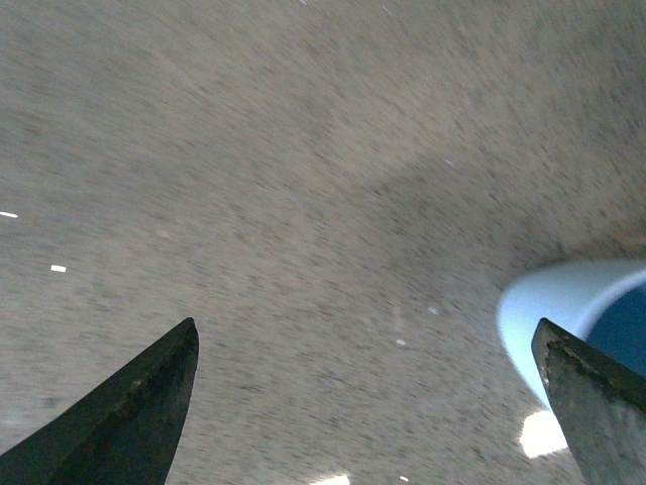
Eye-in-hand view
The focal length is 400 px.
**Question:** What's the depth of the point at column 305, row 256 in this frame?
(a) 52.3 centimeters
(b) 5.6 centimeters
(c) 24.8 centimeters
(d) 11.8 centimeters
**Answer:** (c)

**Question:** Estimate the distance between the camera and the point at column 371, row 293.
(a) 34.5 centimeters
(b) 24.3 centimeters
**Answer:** (b)

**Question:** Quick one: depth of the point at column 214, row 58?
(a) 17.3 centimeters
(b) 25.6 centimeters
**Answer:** (b)

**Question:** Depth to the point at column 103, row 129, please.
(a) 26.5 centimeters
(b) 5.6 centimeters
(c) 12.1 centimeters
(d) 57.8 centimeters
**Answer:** (a)

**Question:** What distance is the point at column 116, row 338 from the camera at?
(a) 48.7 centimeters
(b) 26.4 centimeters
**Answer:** (b)

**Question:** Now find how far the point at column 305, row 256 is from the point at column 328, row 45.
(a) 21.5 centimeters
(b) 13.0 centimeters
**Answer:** (b)

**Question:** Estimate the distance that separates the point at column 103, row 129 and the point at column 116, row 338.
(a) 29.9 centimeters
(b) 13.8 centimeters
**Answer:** (b)

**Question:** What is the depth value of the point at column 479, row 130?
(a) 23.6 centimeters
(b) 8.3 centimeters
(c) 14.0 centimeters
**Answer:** (a)

